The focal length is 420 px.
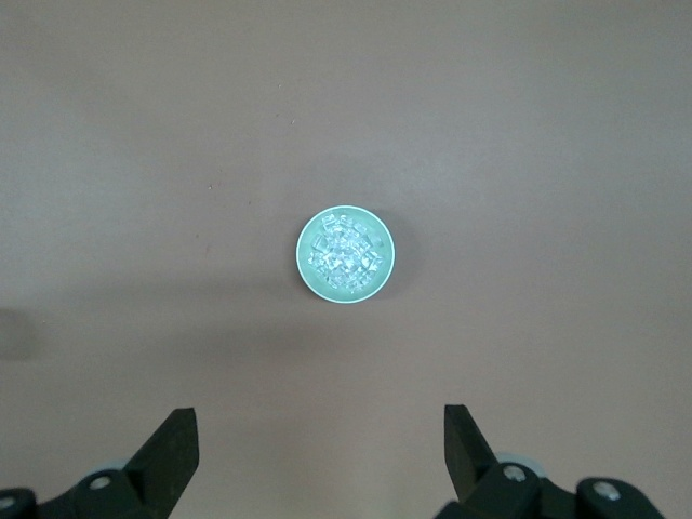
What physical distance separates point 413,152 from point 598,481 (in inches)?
21.66

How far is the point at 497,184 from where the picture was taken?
2.002 ft

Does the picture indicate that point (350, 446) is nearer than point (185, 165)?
No

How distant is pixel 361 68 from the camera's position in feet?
1.949

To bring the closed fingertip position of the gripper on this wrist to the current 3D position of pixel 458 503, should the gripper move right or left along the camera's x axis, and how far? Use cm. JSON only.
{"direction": "right", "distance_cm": 3.4}

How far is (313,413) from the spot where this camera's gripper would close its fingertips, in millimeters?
521

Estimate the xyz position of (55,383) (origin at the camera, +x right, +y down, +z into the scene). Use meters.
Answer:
(-0.460, 0.192, 0.651)

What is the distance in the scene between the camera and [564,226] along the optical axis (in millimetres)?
616

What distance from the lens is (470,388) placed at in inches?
25.38

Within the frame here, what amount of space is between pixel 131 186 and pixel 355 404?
0.472 meters

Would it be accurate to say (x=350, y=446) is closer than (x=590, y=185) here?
No

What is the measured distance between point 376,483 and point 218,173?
541 millimetres

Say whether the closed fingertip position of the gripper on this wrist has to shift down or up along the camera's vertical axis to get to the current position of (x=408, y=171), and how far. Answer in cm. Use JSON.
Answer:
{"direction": "up", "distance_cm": 19.1}

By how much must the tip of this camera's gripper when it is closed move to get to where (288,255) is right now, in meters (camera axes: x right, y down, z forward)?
(-0.079, -0.068, 0.461)

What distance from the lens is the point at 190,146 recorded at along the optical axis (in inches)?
23.98

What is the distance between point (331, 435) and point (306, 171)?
409 mm

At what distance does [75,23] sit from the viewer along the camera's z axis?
1.940 feet

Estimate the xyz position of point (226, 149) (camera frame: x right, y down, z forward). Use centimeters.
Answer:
(-17.8, -16.3, 60.9)

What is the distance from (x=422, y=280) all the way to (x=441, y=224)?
0.289ft

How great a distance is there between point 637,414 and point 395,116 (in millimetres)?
592

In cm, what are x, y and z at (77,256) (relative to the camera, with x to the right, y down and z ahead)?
(-41.1, -0.7, 62.9)

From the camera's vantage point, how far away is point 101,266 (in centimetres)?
63.0

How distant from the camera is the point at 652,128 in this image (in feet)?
1.965

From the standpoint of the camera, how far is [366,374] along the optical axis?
644 millimetres

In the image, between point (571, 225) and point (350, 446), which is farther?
point (350, 446)
